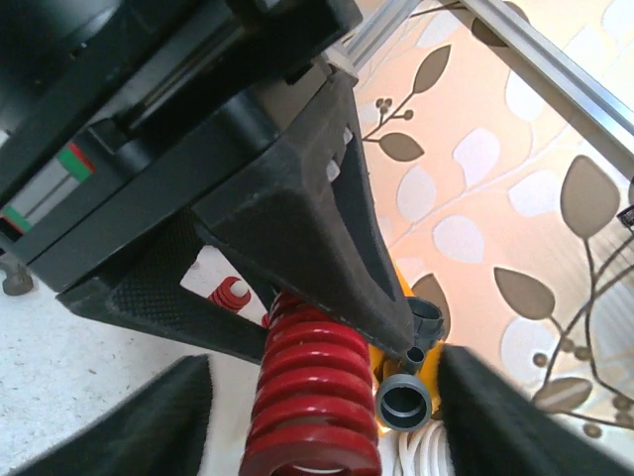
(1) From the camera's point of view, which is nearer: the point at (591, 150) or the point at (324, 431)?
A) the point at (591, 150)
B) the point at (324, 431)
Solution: B
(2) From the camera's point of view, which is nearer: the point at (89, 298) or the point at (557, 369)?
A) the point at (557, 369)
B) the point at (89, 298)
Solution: B
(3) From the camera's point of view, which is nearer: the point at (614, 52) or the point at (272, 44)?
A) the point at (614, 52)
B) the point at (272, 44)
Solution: B
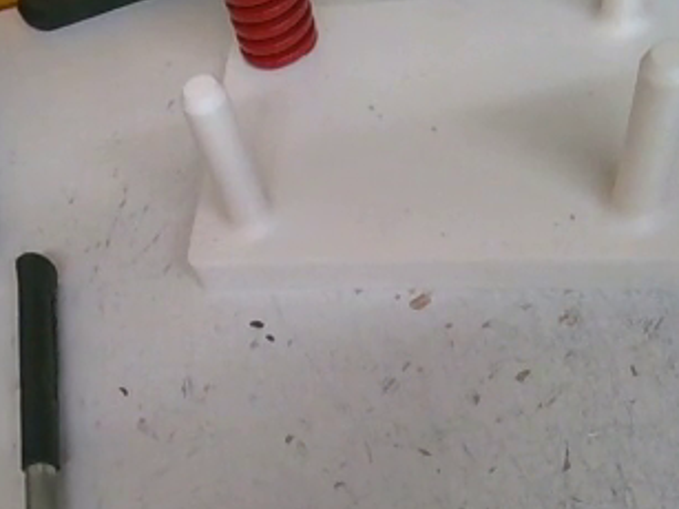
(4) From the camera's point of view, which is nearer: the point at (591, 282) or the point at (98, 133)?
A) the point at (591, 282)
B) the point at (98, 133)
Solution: A
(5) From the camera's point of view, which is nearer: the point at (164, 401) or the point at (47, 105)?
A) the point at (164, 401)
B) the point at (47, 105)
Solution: A
